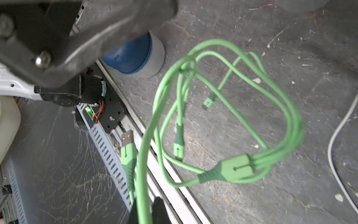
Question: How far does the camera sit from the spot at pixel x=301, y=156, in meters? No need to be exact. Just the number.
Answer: 0.30

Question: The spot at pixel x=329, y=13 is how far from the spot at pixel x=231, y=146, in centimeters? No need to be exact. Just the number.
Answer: 22

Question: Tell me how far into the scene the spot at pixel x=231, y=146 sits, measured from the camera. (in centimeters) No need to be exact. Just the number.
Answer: 34

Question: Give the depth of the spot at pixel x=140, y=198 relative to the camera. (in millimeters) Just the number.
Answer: 78

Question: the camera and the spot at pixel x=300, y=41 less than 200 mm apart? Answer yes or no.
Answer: No

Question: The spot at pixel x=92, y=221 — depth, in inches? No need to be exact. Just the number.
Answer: 18

